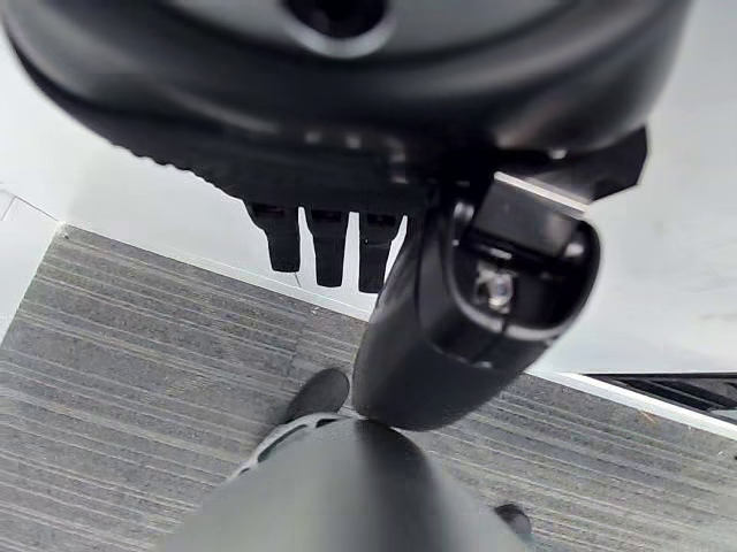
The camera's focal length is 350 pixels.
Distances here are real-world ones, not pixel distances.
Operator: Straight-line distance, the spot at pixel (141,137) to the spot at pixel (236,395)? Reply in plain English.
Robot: The segment joining the spot at pixel (141,137) and the spot at pixel (236,395) has a length of 59 cm.
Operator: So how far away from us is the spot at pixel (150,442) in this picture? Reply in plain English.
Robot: Along the camera's viewing axis, the spot at pixel (150,442) is 54 cm out.
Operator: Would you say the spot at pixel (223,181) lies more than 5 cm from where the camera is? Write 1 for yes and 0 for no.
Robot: 1
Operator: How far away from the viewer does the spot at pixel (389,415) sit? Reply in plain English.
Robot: From the viewpoint of this photo, the spot at pixel (389,415) is 8 cm away.
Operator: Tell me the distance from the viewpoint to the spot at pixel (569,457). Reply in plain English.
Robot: The range from the camera to the spot at pixel (569,457) is 65 cm.
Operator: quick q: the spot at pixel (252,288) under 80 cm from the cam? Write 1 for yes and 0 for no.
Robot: 1
